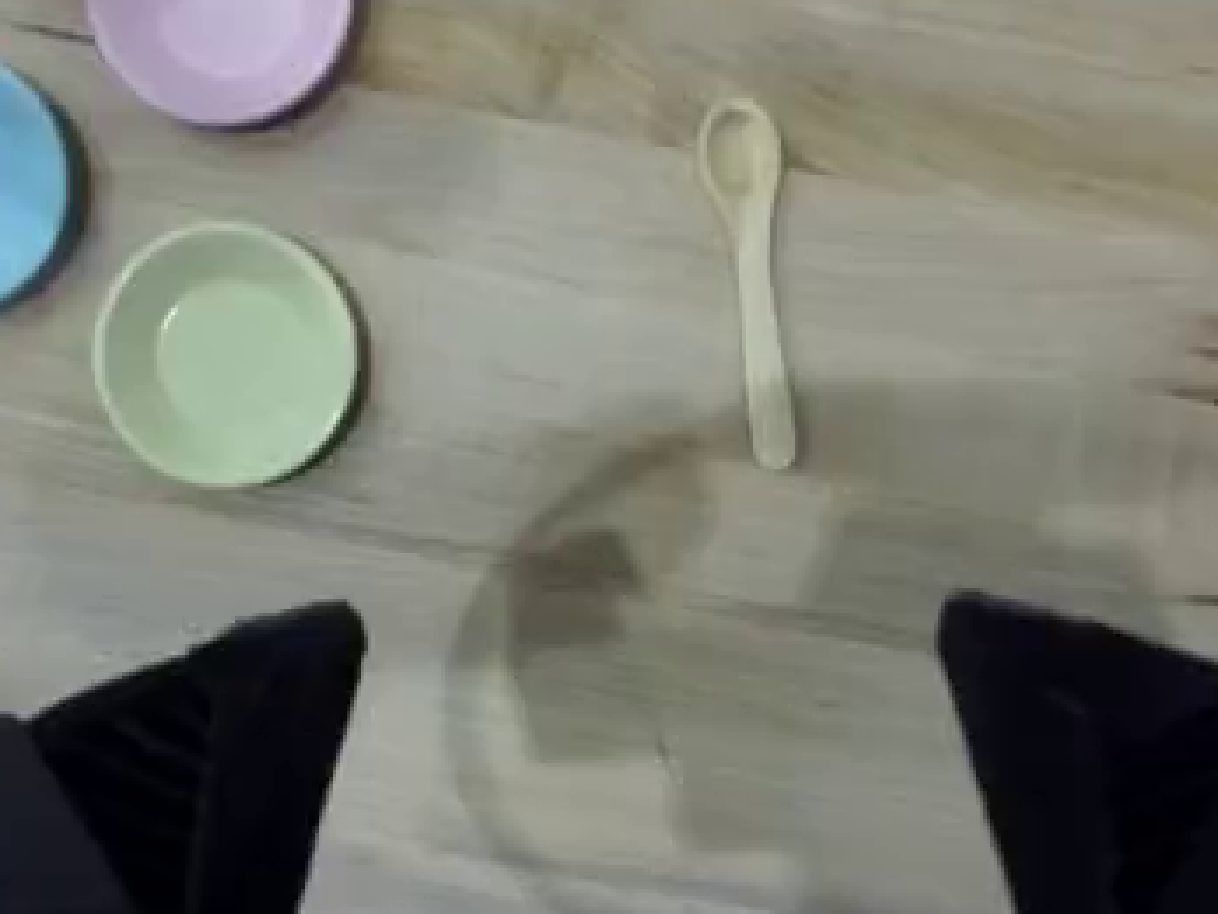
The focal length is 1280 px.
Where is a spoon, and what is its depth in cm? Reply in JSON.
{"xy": [740, 138], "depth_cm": 38.3}
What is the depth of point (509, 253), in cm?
38.9
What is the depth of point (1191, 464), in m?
0.387
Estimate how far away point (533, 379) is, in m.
0.391
